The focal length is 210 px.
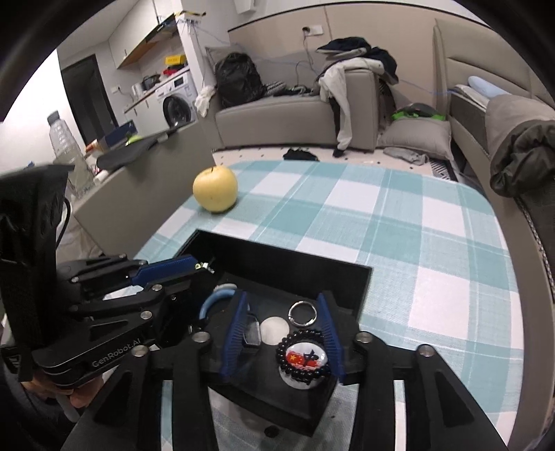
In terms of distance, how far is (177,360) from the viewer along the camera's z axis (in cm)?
6.1

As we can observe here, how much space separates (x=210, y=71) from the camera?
4.555ft

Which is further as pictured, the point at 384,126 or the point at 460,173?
the point at 384,126

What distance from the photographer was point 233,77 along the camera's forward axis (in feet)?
3.852

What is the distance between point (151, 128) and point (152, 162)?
254.0cm

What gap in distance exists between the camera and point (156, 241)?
0.338 meters

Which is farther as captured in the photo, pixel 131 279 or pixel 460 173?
pixel 460 173

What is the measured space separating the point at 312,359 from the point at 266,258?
0.319 feet

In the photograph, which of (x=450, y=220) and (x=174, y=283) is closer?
(x=174, y=283)

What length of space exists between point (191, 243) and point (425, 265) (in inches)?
10.17

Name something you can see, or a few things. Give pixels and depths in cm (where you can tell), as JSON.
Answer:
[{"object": "white disc", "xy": [273, 329], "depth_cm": 19.2}, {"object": "black bead bracelet", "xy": [303, 357]}, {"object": "silver ring", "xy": [302, 312]}, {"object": "washing machine", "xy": [177, 101], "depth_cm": 155.6}, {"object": "grey sofa", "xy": [295, 115], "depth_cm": 114.2}]

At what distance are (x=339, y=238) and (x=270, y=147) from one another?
1.381 m

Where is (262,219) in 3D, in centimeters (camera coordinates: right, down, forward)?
(-3.1, -3.1, 31.9)

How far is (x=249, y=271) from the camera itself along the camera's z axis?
0.220m

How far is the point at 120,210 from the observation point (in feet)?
1.076

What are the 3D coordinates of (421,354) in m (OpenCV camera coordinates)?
(0.053, 0.044, 0.061)

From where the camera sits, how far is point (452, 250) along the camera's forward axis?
0.686 ft

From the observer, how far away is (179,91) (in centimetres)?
149.5
